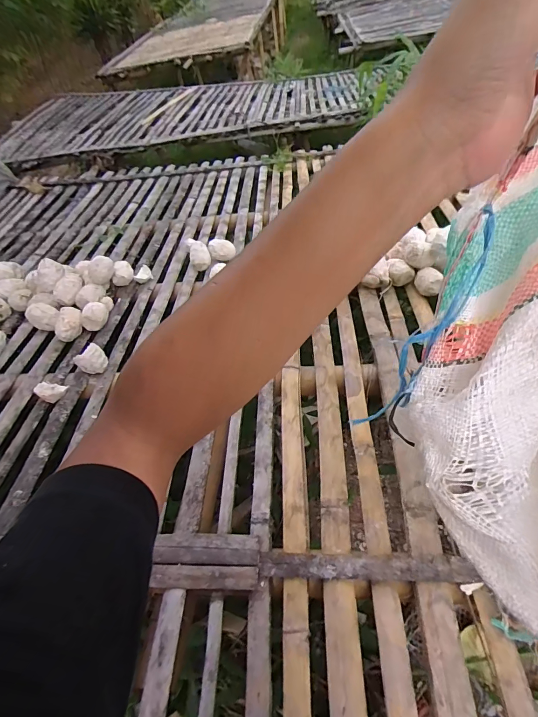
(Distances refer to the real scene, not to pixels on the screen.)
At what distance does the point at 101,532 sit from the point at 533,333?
315mm

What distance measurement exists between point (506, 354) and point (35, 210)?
6.082ft

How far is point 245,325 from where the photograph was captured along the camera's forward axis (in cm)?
22.1

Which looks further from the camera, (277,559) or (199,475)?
(199,475)

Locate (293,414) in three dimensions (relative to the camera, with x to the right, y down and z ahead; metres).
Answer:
(0.047, 0.110, 0.722)

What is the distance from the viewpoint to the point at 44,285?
3.312 ft

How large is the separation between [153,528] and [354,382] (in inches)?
23.85

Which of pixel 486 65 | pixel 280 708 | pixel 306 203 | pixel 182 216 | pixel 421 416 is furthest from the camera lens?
pixel 182 216

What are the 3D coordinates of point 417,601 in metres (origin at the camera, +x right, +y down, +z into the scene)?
(0.208, 0.339, 0.513)

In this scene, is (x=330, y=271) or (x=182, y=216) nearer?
(x=330, y=271)

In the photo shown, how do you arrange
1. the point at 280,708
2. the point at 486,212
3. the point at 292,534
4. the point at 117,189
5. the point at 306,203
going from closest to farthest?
the point at 306,203, the point at 486,212, the point at 280,708, the point at 292,534, the point at 117,189

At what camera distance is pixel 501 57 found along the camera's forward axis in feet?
0.486

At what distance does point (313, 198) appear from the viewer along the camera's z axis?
0.201 metres

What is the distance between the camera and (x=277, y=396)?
785 millimetres

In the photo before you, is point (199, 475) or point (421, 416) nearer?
point (421, 416)

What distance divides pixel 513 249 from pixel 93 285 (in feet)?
3.408

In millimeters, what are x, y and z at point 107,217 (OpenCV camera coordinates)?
(-626, -546, 1424)

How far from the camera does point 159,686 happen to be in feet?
1.544

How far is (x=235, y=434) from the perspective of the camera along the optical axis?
72.2 cm

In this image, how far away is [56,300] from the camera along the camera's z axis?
96.9 centimetres

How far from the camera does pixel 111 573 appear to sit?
20.5cm

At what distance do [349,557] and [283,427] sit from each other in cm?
24.4

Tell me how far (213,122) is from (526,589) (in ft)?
8.641
